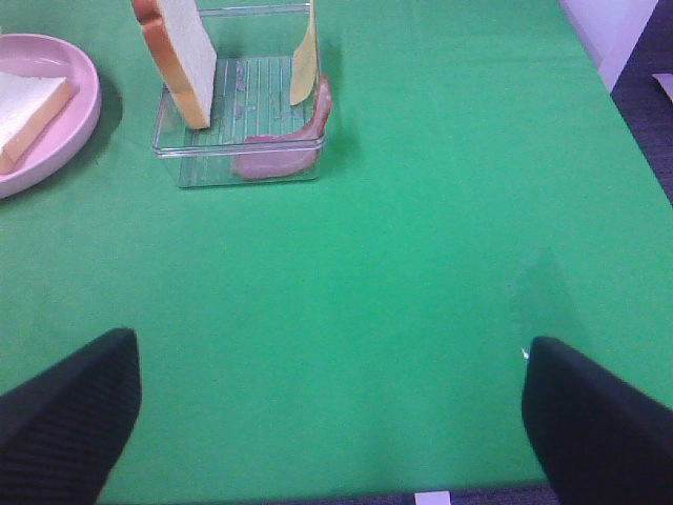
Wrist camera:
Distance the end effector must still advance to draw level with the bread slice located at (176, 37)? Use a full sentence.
The forward offset of the bread slice located at (176, 37) from the gripper's fingertips along the tool axis is 34.4 cm.
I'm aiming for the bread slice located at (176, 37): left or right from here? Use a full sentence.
To line up with the bread slice located at (176, 37), the gripper must shift left.
